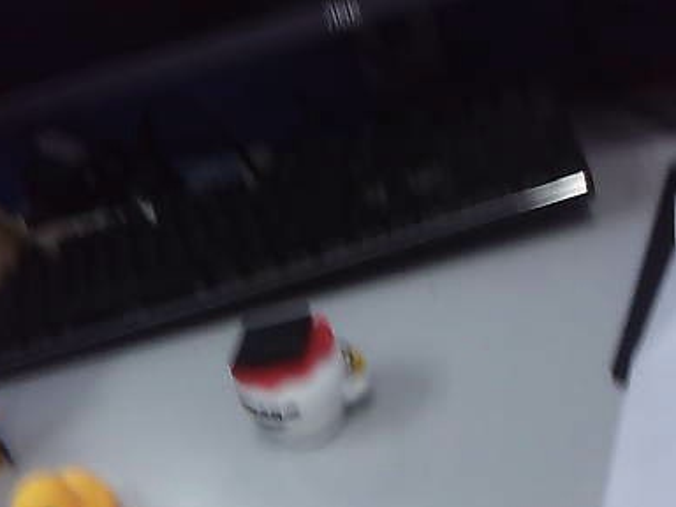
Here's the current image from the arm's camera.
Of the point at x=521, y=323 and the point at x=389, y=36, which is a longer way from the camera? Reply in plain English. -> The farther one is the point at x=389, y=36.
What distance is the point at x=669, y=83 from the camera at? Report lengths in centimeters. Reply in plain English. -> It's 61.1 cm away.
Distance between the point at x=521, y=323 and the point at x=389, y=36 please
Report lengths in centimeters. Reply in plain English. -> Straight line: 27.7 cm.
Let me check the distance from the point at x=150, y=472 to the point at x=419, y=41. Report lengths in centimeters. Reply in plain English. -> Straight line: 36.3 cm.
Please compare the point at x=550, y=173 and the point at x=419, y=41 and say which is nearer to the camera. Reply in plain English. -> The point at x=550, y=173 is nearer.
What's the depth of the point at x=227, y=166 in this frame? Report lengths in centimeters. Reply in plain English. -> Depth: 69.1 cm.
